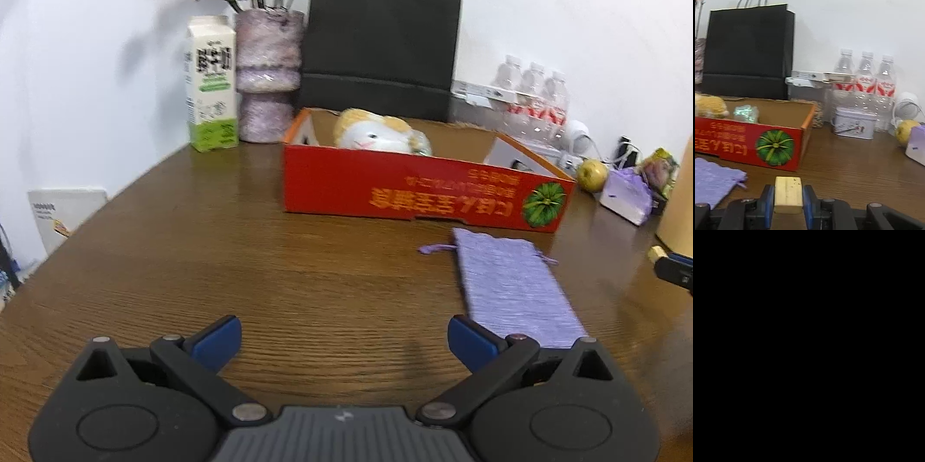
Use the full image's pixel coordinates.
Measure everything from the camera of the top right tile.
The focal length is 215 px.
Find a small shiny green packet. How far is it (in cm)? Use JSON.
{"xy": [746, 113], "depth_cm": 49.2}
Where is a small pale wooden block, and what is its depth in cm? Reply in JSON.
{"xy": [788, 195], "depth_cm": 12.6}
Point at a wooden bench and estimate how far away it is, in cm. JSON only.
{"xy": [874, 177], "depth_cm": 32.8}
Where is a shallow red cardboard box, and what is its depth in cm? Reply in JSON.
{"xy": [727, 138], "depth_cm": 32.8}
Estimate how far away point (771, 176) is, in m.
0.310
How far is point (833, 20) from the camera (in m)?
0.563
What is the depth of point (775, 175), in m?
0.315
